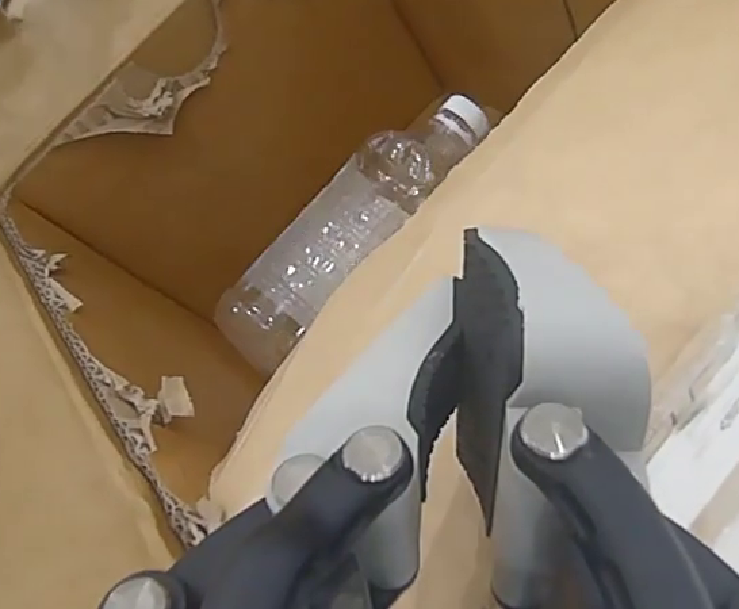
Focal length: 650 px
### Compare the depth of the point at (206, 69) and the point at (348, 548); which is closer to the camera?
the point at (348, 548)

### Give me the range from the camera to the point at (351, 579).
approximately 8.3 cm

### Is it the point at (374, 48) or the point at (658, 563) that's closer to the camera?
the point at (658, 563)

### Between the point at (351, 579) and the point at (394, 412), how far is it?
approximately 2.4 cm

